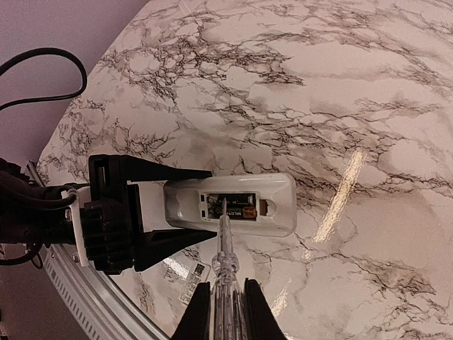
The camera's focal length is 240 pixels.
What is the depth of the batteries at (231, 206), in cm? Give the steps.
Actual span ~ 2.0 cm
Endpoints: (231, 193), (231, 218)
Apparent span = 218 - 193 = 25 px
Depth = focal length * actual span / apparent span = 240 * 2.0 / 25 = 19.2 cm
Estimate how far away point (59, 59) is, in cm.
52.0
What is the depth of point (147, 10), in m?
0.569
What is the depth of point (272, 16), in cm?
37.4
